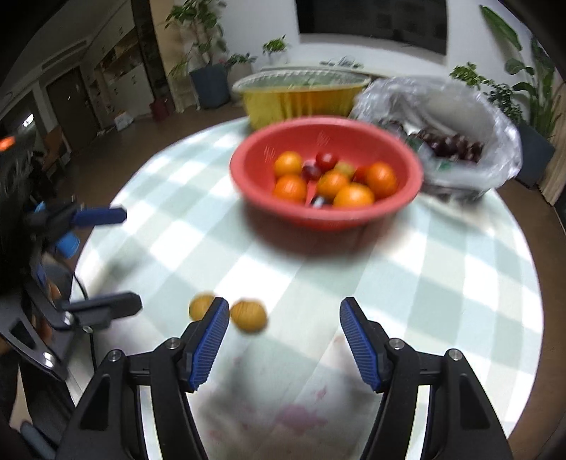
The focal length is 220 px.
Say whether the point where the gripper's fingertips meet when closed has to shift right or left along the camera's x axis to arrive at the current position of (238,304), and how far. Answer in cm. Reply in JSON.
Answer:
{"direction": "left", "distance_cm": 3.4}

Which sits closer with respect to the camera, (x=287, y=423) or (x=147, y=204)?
(x=287, y=423)

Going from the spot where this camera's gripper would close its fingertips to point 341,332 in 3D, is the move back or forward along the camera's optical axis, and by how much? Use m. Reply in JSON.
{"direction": "forward", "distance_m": 0.019}

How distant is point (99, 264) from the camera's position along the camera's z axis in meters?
0.211

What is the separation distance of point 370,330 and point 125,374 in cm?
10.4

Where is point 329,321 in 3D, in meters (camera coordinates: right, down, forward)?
(0.035, 0.057, 0.155)

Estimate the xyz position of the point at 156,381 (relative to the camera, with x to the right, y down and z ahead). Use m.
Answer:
(-0.043, 0.046, 0.054)

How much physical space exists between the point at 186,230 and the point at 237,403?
0.183 m

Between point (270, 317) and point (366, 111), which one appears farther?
point (366, 111)

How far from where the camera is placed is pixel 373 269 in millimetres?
177

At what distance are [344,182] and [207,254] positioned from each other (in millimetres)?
153

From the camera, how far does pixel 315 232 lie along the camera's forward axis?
0.208m

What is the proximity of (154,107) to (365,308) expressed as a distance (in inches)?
128.90

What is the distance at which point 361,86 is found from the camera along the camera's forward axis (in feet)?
0.795

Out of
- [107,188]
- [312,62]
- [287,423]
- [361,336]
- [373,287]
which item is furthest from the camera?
[312,62]

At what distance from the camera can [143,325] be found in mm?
162

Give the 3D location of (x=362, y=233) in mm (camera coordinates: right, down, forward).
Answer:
(77, -13, 201)

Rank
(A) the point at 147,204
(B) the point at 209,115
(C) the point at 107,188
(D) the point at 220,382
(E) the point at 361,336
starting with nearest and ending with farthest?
(E) the point at 361,336 → (D) the point at 220,382 → (A) the point at 147,204 → (C) the point at 107,188 → (B) the point at 209,115

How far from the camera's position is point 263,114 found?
295 mm

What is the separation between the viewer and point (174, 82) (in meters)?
1.908

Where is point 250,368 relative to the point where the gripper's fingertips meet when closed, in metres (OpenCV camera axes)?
(-0.025, 0.052, 0.009)

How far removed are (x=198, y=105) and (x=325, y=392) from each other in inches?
113.31

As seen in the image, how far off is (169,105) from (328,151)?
10.267 ft

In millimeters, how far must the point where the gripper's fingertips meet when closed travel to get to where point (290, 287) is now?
47

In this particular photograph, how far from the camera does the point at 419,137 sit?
0.264m

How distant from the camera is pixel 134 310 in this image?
0.100 metres

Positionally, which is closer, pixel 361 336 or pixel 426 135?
pixel 361 336
